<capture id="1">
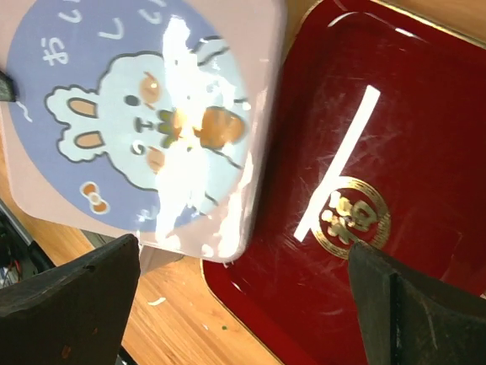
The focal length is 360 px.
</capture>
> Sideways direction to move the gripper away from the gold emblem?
Left.
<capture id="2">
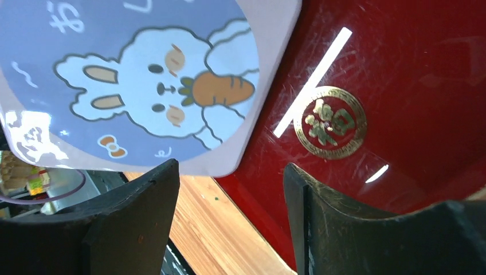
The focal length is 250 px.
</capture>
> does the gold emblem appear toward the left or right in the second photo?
Right.
